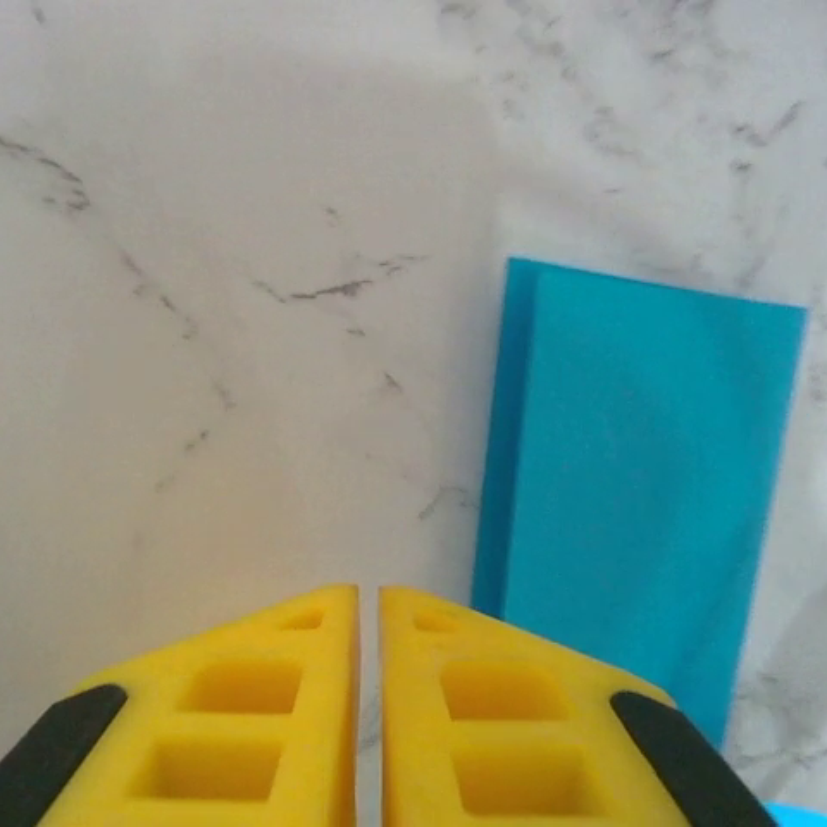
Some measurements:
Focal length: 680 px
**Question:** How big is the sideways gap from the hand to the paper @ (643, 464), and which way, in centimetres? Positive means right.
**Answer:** 5.5

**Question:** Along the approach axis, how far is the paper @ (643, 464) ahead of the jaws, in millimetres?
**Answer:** 46

